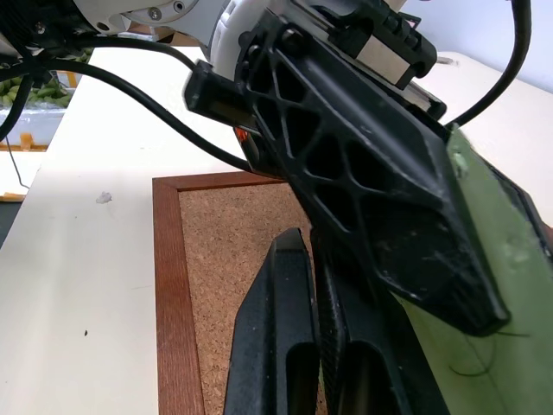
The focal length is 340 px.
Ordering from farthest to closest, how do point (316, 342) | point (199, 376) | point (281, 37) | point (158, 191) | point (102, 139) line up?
point (102, 139), point (158, 191), point (199, 376), point (281, 37), point (316, 342)

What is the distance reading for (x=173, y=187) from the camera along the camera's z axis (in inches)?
9.77

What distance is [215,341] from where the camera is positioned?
0.516ft

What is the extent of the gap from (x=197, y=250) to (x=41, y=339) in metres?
0.088

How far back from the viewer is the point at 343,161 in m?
0.067

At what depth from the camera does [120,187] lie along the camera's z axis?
266mm

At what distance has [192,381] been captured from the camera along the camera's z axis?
5.52 inches

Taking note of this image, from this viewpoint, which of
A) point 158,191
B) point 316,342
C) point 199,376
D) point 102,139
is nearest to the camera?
point 316,342

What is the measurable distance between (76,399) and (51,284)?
0.072 m

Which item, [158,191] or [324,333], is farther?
[158,191]

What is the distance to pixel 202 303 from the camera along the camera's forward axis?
0.567 ft

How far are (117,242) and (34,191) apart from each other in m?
0.092

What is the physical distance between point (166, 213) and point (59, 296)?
76 mm

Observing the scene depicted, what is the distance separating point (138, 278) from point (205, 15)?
14.4 cm

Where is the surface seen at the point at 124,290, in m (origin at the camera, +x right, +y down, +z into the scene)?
(-0.084, 0.047, 0.193)

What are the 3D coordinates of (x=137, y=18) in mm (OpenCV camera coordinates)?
(-60, -85, 152)

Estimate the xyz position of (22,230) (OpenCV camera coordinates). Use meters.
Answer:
(-0.164, 0.015, 0.221)

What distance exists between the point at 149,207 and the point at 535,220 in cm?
22.9

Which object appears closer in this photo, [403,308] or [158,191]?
[403,308]

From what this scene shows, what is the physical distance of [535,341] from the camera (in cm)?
5.4

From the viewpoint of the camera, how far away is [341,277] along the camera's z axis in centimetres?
6.8

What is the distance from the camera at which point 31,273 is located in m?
0.196

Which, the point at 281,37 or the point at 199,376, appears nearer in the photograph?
the point at 281,37
